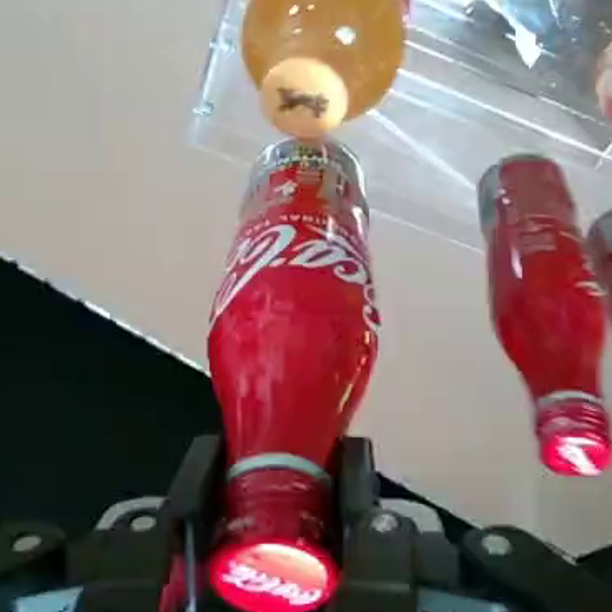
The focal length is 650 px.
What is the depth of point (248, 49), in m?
0.247
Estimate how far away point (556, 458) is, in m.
0.246
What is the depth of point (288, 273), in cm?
18.4
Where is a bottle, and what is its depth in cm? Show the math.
Location: (328, 5)
Endpoints: (248, 6), (405, 14)
Size in pixels = sqrt((405 - 248)^2 + (14 - 6)^2) = 157 px
Real size: about 6.1 cm
Distance from the camera = focal length * real size / size in pixels = 650 * 6.1 / 157 = 25.3 cm
